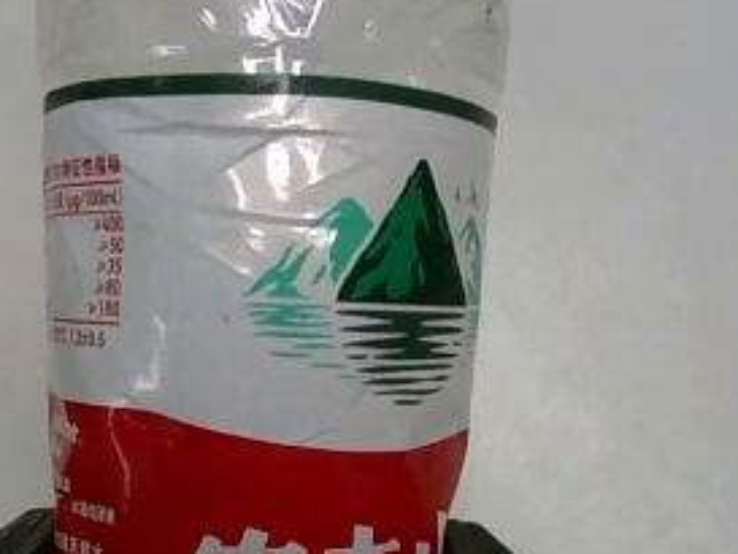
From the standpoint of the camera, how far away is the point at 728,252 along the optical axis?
36.6 centimetres

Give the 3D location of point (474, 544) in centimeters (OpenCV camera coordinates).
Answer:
(1.3, 3.3, 13.0)

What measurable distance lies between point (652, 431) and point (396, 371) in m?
0.25

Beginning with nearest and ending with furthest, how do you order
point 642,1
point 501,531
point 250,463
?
point 250,463
point 501,531
point 642,1

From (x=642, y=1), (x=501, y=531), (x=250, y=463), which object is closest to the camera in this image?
(x=250, y=463)

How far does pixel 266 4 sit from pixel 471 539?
0.07 meters

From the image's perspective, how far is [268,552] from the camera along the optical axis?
0.11 meters

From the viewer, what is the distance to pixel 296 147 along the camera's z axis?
117 mm

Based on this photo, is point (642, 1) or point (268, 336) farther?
point (642, 1)

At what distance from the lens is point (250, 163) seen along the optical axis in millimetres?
116

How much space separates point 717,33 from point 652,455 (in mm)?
148

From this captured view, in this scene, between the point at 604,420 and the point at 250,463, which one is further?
the point at 604,420

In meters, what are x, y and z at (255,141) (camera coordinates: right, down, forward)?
(-0.012, -0.014, 0.116)

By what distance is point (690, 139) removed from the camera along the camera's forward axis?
376 millimetres

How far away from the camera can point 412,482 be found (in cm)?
12.3

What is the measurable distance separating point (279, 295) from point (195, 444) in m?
0.02

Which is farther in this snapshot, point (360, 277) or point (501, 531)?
point (501, 531)

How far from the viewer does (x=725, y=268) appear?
364mm

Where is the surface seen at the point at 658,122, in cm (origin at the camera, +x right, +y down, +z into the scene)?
(9.8, -5.1, 37.7)

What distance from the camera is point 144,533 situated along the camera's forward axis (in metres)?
0.12

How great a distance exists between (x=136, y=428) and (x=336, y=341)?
2.4 centimetres

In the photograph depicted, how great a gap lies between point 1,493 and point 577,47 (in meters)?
0.25

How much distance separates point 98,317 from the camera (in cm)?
12.0
